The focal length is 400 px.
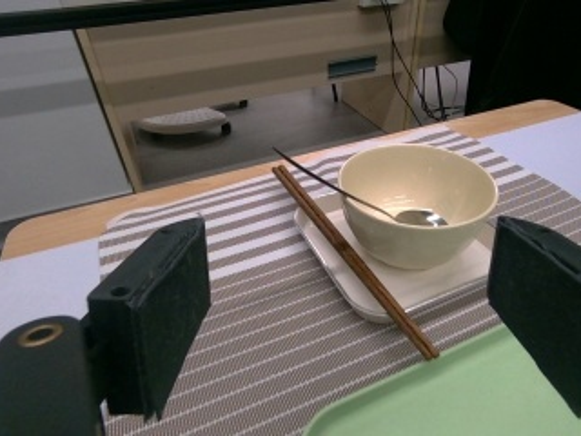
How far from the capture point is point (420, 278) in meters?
0.304

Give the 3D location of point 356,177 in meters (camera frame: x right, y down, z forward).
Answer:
(0.057, -0.035, 0.335)

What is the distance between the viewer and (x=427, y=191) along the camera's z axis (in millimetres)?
349

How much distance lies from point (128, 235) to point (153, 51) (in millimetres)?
1053

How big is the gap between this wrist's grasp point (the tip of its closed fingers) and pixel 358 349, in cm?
17.3

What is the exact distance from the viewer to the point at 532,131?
0.501m

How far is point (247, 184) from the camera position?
1.464ft

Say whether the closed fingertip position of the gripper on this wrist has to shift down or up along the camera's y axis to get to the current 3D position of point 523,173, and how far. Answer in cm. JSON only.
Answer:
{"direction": "up", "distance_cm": 5.7}

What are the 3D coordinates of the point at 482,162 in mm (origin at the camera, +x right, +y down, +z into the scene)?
(223, -64, 446)

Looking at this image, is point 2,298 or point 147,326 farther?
point 2,298

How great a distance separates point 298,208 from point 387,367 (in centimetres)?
16.3

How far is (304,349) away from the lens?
0.871 ft

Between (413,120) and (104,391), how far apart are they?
188.5 cm

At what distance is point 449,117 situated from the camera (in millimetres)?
1895

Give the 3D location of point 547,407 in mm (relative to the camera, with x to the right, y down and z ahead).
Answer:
(150, 110, 220)

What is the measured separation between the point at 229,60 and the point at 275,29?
0.186m

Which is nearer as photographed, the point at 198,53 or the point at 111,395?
the point at 111,395

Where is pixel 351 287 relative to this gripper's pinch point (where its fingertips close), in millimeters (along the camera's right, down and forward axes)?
(32, 46, 190)

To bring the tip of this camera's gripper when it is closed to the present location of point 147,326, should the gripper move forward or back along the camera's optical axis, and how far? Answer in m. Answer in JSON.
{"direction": "back", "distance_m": 0.044}

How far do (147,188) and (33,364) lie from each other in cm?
160.4

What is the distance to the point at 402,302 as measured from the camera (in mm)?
287

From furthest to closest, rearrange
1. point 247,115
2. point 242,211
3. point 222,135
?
1. point 247,115
2. point 222,135
3. point 242,211

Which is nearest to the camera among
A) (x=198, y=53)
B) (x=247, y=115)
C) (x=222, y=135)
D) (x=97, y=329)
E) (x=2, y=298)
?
(x=97, y=329)

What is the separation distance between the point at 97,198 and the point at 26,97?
1.272ft

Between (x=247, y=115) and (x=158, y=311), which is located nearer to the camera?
(x=158, y=311)

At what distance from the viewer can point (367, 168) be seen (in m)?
0.341

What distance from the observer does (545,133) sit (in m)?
0.496
